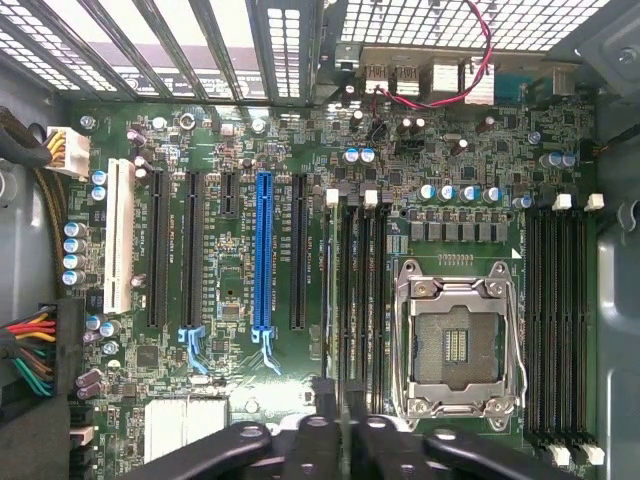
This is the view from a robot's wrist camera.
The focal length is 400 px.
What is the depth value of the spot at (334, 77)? 0.233 meters
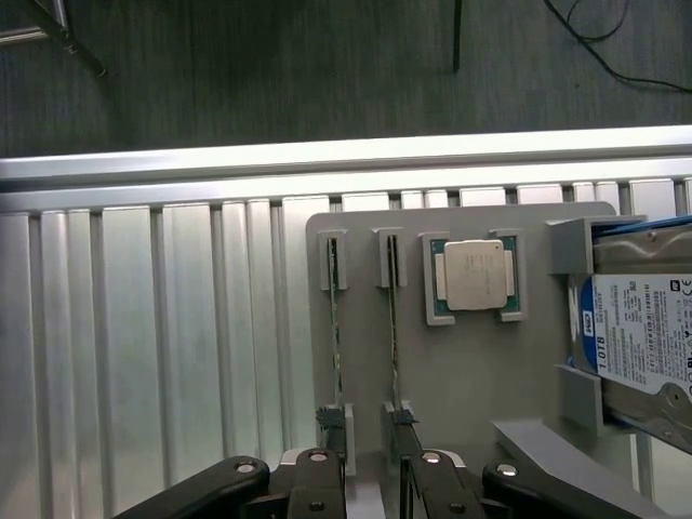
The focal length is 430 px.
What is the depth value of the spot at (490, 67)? 1.173 meters
